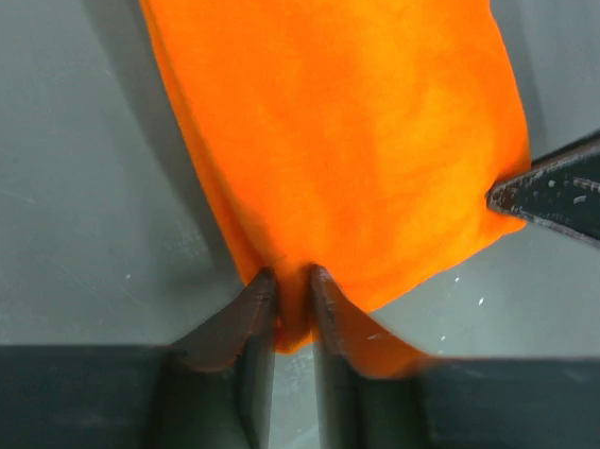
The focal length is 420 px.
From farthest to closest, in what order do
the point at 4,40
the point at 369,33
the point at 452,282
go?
the point at 452,282 > the point at 369,33 > the point at 4,40

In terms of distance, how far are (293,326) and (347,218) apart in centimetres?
4.1

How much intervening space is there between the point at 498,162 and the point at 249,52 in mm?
118

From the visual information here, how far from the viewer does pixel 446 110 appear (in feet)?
0.542

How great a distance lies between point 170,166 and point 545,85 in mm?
217

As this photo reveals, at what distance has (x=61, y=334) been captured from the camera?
0.427 feet

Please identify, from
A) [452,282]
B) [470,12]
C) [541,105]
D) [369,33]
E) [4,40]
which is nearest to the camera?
[4,40]

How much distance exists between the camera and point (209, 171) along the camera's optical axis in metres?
0.141

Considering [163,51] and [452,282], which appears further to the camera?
[452,282]

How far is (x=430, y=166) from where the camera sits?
16.2 centimetres

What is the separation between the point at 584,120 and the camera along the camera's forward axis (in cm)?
25.6

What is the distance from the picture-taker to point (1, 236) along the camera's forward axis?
12.3 centimetres

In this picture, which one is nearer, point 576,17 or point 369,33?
point 369,33

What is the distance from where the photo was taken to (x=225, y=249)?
0.509ft

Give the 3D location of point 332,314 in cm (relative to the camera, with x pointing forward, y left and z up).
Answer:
(9.8, -0.8, -2.1)

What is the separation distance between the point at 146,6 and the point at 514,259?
211 mm

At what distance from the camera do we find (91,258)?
13.4 cm

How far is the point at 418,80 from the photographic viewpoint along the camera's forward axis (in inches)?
6.32

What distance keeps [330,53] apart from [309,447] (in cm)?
15.4

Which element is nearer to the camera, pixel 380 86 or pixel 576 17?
pixel 380 86

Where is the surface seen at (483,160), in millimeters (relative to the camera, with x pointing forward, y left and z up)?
(177, -78, 27)

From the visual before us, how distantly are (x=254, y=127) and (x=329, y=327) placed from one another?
0.227 feet

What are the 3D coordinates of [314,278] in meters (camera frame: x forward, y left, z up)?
(0.131, -0.005, -0.017)
